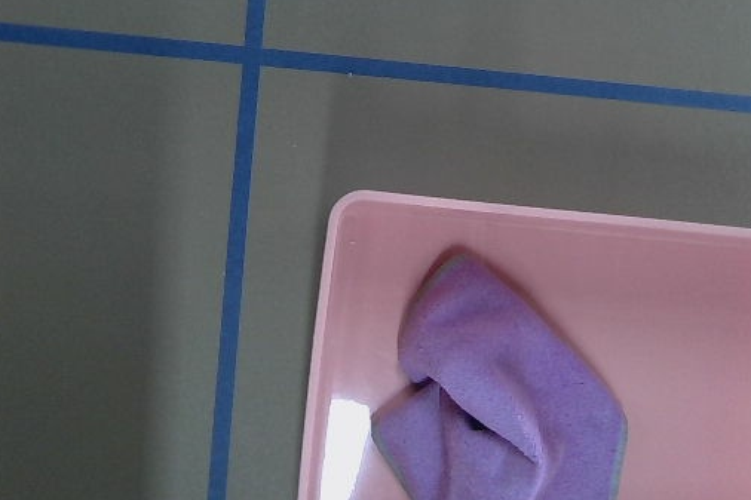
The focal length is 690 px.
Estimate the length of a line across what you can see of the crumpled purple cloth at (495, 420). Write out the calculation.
Actual size ~ 12.5 cm
Edge pixels: (411, 499), (574, 349)
Size in pixels = sqrt((574 - 411)**2 + (499 - 349)**2) = 222 px
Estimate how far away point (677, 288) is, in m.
0.415
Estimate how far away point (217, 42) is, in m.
0.387
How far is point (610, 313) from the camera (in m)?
0.413
